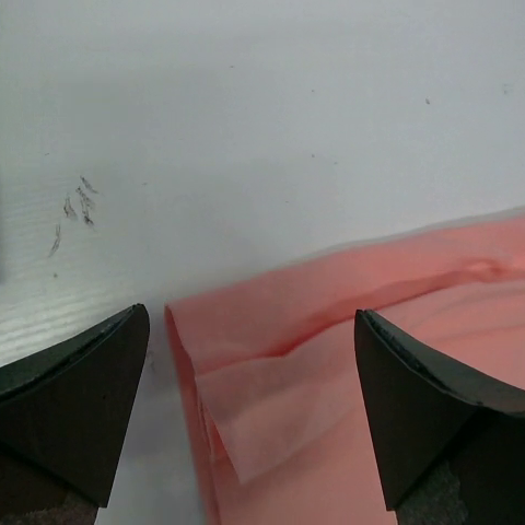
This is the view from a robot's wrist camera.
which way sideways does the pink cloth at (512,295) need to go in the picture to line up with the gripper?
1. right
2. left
2
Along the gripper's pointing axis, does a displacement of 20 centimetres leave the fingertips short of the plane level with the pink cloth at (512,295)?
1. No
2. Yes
1
